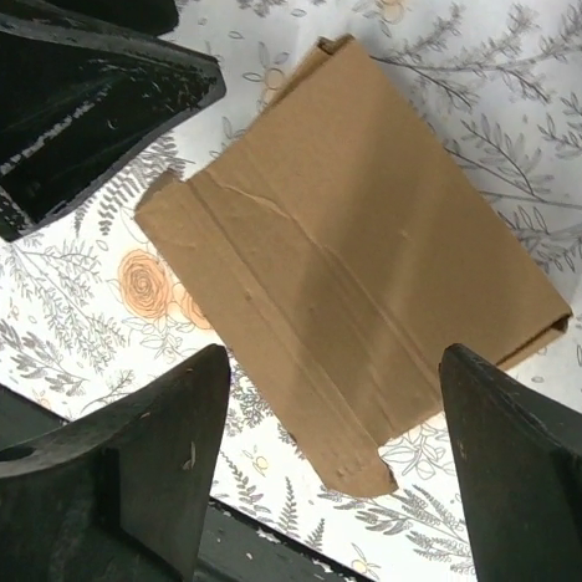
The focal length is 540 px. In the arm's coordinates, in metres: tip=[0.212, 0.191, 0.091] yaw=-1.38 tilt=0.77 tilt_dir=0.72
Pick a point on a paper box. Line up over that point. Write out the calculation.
Paper box: pixel (353, 246)
Spot straight below the gripper: (395, 312)
Gap right in the image ≈ -0.017 m
Gap up in the image ≈ 0.023 m
Image right, in the arm's axes = (cos(yaw), sin(yaw)) = (cos(-1.38), sin(-1.38)) = (0.190, -0.982)
Image up, in the arm's axes = (-sin(yaw), cos(yaw)) = (0.982, 0.190)
Move = gap right · image right + gap up · image up = -0.017 · (0.190, -0.982) + 0.023 · (0.982, 0.190) = (0.019, 0.021) m
Goal = tip + move = (0.212, 0.191) + (0.019, 0.021) = (0.231, 0.212) m
Distance to move = √(0.019² + 0.021²) = 0.028 m
Lined up before the move (within 0.02 m)? 0.028 ≥ 0.02, so no
